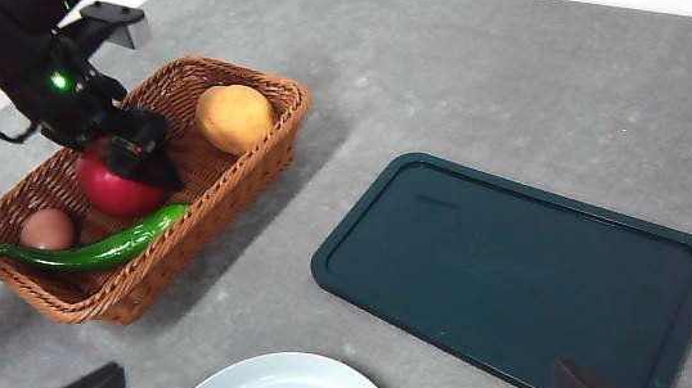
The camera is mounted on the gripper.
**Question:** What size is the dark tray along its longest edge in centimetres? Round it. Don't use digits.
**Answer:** Twenty-seven centimetres.

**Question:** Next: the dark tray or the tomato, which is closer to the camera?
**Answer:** The dark tray.

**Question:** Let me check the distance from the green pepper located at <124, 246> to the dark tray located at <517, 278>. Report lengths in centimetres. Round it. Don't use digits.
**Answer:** Thirty-two centimetres.

